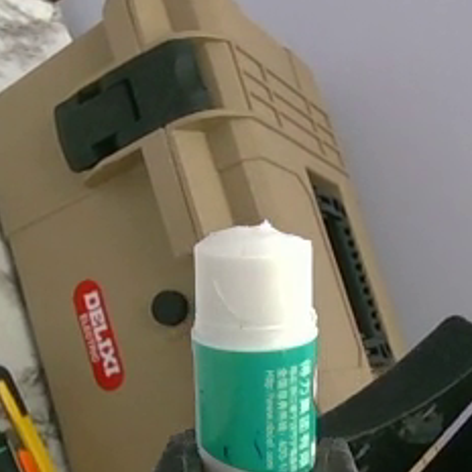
The distance between the lens and the small white cap at (253, 273) is 11.4 cm.
